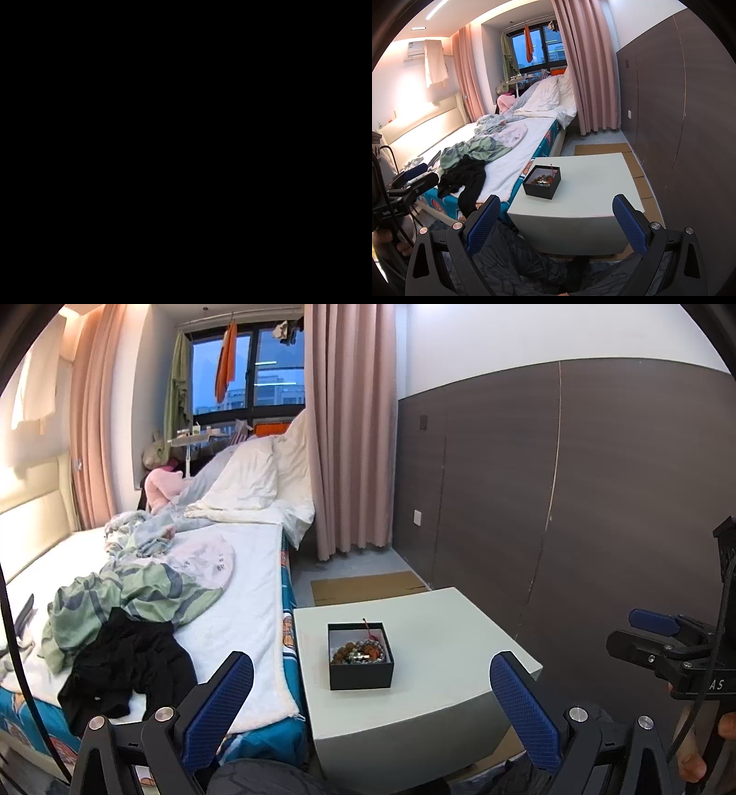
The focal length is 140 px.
How far is pixel x=583, y=258 away from the white low table at x=596, y=182? Give it in cm.
40.2 cm.
Range to the white low table at x=596, y=182? Give it in cm.
50.8 cm.
Depth to pixel x=617, y=62, please. Give it in cm.
147.0 cm.
What distance separates pixel x=512, y=126 from the camera? Give it in cm.
140.8 cm.
Estimate the true distance between pixel x=579, y=51 and pixel x=581, y=242. Give it in cm.
193.0 cm.
Is distance camera to pixel x=583, y=258 smaller than 130 cm?
Yes.
